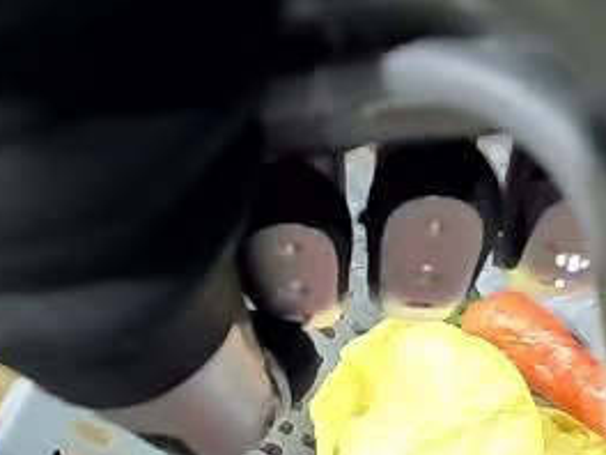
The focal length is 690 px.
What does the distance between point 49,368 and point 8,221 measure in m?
0.022

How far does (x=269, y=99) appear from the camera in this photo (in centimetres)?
6.7

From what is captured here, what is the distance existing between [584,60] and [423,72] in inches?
0.50

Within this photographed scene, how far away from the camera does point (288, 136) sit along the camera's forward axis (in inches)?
2.77

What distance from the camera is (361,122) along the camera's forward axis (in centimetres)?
6.7

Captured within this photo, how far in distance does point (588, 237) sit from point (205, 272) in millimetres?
37

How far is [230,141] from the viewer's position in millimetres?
67

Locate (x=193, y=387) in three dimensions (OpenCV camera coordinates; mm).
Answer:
(-14, 20, 85)

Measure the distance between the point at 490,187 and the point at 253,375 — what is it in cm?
4.1

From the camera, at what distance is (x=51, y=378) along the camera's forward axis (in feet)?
0.244

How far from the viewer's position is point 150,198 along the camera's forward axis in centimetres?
6.2

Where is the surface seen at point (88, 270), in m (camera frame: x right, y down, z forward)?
(-0.020, 0.004, 0.064)

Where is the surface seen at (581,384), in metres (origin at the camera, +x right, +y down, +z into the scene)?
(0.118, 0.066, 0.287)

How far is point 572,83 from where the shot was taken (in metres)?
0.055

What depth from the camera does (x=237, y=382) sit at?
9.2cm

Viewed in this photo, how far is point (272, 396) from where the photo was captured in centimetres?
10.4
